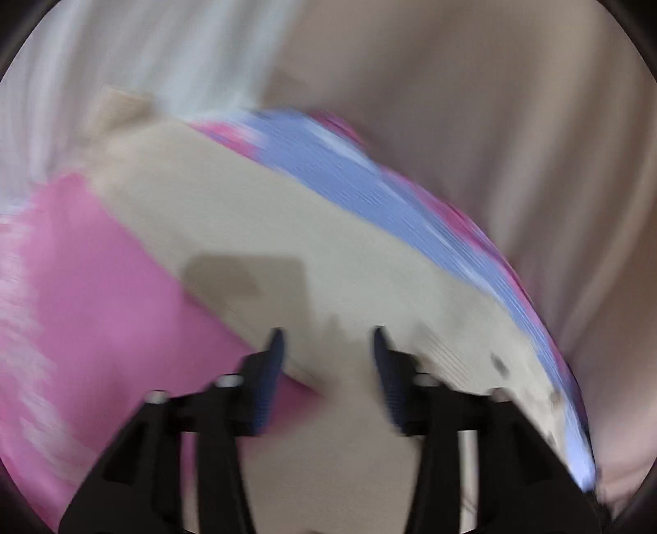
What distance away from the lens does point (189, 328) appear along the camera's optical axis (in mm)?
140

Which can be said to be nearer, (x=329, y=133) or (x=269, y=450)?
(x=269, y=450)

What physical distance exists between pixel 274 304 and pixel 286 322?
15mm

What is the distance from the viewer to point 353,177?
282 mm

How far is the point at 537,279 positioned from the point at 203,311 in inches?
18.21

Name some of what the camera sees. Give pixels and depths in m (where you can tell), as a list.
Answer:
- bedspread [95, 279]
- cream garment [255, 214]: 0.200 m

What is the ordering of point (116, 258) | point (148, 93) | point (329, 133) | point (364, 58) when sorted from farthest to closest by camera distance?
point (329, 133) → point (364, 58) → point (148, 93) → point (116, 258)

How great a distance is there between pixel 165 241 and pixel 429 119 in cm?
34.4

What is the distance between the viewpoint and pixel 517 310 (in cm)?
30.5

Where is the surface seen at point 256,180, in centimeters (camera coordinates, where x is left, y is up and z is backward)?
(6.7, 8.3, -22.2)

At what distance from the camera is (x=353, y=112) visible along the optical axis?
1.131 feet

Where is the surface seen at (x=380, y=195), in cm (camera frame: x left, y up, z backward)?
(-6.1, 8.4, -28.0)

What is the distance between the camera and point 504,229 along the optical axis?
31.7 cm

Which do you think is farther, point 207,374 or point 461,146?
point 461,146

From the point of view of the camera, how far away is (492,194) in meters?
0.296

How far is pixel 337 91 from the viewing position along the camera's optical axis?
0.969ft

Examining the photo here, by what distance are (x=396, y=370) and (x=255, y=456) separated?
10.2cm

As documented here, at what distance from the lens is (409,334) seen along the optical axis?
188 mm
